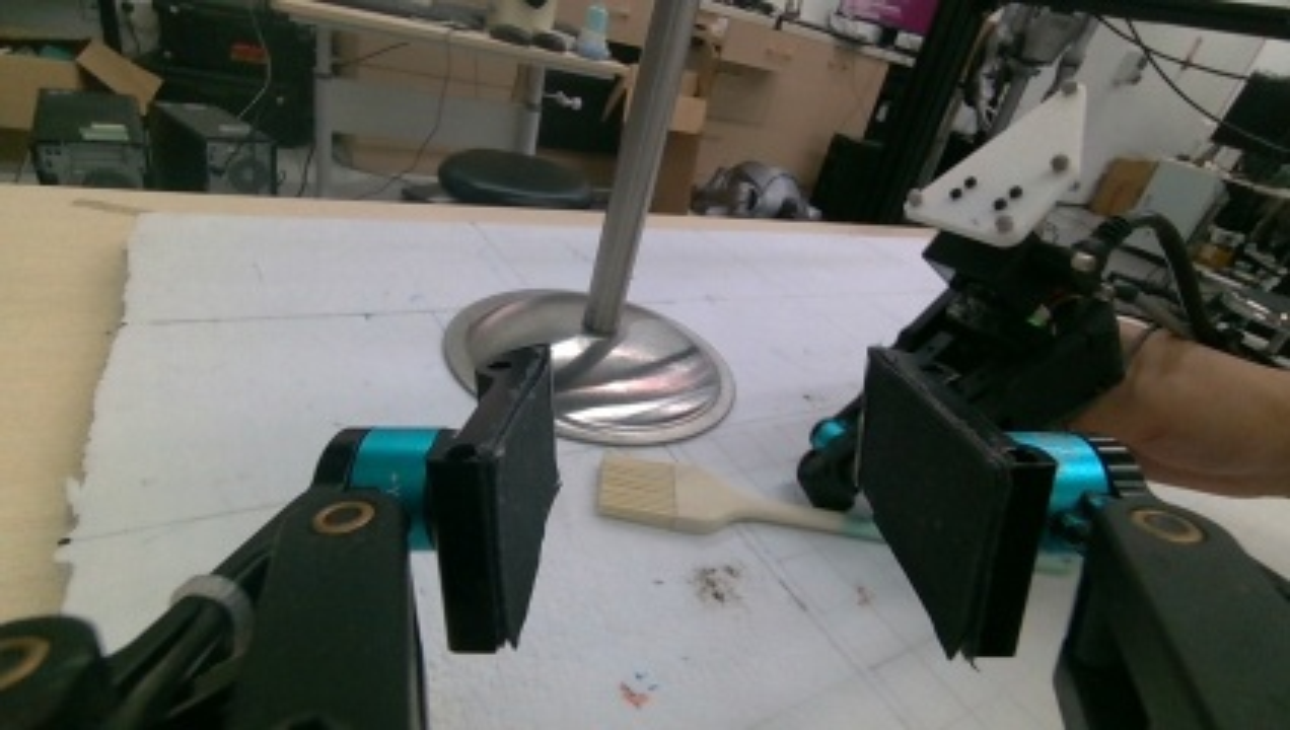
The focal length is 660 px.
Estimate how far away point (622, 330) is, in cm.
34.7
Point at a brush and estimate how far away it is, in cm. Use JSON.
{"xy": [686, 503], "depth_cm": 26.1}
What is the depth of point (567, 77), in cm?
229.4
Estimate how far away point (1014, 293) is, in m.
0.25
